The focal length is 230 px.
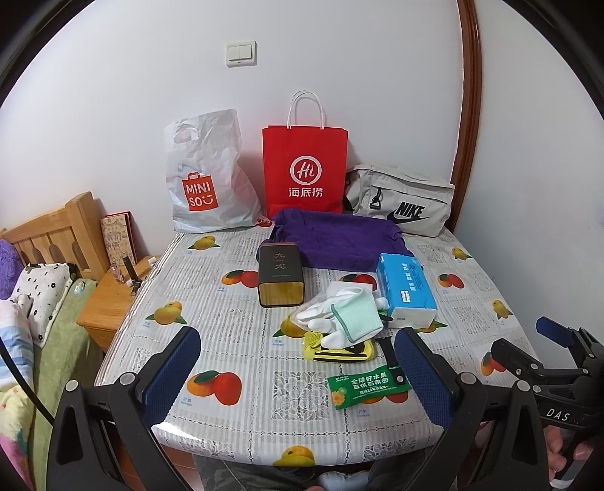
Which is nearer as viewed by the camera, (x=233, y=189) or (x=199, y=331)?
(x=199, y=331)

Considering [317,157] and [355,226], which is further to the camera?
[355,226]

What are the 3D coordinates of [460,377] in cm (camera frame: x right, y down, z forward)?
(6.1, 4.3, 6.4)

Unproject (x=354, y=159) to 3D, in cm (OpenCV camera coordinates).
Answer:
(18.7, -34.2, 70.2)

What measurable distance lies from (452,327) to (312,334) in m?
0.285

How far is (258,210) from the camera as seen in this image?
664 mm

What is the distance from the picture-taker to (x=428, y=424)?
0.233 m

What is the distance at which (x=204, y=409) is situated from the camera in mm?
258

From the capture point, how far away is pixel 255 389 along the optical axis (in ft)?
0.956

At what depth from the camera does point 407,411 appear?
0.257 m

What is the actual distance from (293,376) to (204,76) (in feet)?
2.637

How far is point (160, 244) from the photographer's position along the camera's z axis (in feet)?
2.694

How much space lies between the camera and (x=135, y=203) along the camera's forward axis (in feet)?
2.309

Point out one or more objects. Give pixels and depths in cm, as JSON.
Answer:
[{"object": "yellow pouch", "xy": [340, 351], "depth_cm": 31.7}, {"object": "blue tissue pack", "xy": [406, 289], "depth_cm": 38.1}, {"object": "purple cloth tray", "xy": [340, 238], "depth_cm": 61.2}, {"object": "dark tin", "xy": [280, 278], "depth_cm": 39.5}, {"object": "mint-green cloth", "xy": [357, 315], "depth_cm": 32.5}]

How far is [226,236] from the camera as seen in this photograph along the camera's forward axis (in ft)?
2.007

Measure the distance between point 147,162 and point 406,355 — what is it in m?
0.876

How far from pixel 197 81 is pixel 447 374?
81.9 centimetres

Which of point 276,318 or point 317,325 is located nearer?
point 317,325
